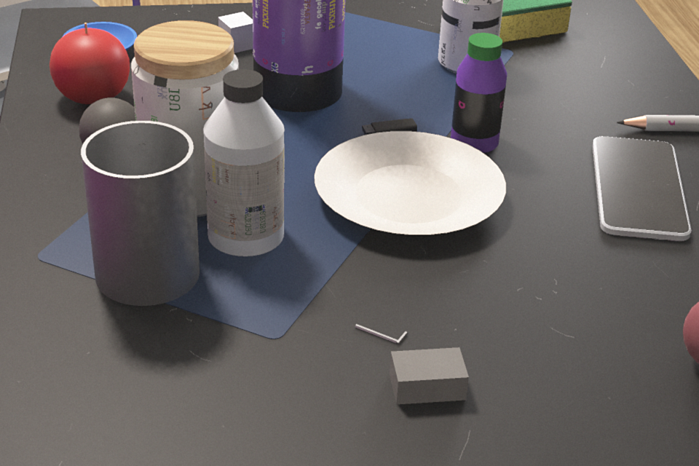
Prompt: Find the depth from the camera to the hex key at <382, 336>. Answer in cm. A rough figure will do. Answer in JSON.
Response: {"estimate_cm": 88}

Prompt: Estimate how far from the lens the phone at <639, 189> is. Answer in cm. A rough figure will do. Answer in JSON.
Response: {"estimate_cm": 104}

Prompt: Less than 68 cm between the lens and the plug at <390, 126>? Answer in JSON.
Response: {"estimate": false}

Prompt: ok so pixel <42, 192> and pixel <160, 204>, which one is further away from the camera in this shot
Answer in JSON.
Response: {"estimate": "pixel <42, 192>"}

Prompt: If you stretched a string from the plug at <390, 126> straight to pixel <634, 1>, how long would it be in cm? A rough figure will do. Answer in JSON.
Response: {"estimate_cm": 44}

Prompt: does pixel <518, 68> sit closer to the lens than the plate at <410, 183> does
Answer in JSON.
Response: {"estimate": false}

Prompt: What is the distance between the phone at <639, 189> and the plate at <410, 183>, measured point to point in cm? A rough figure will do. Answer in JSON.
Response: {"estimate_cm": 20}

